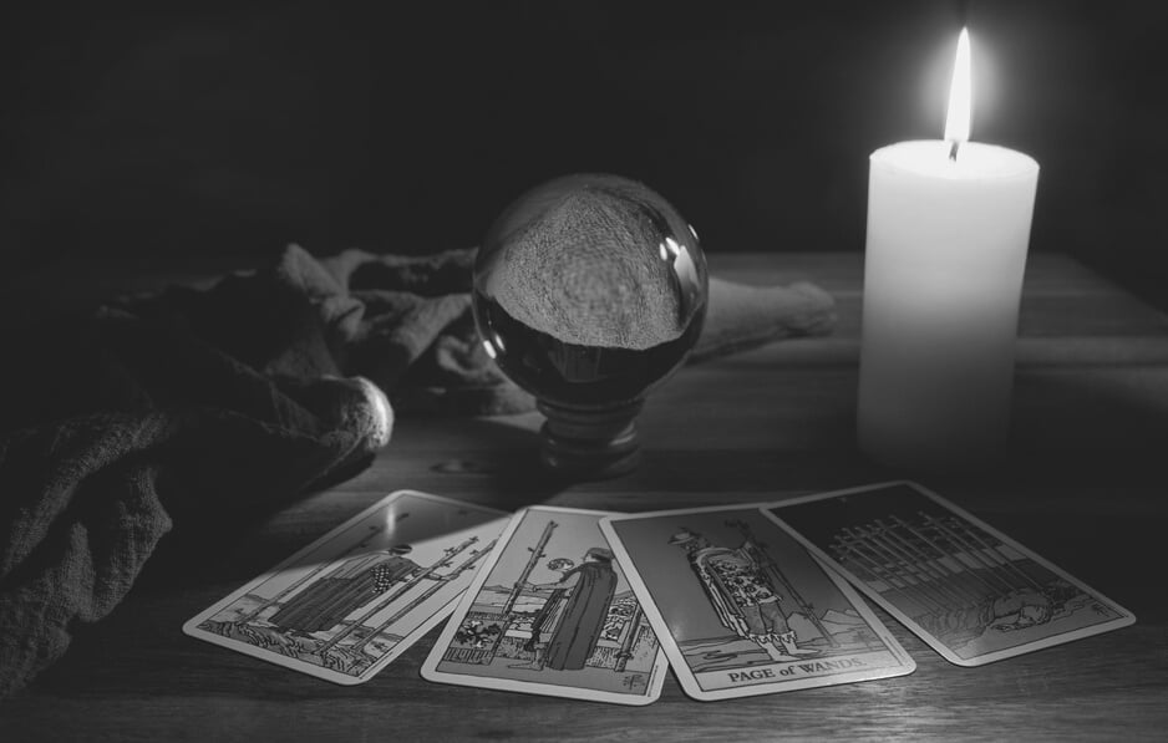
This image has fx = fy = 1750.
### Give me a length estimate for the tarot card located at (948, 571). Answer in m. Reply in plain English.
I make the tarot card located at (948, 571) about 0.114 metres.

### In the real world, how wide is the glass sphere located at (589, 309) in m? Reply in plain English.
About 0.075 metres, judging by the image.

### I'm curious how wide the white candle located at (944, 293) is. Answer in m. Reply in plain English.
Probably around 0.050 metres.

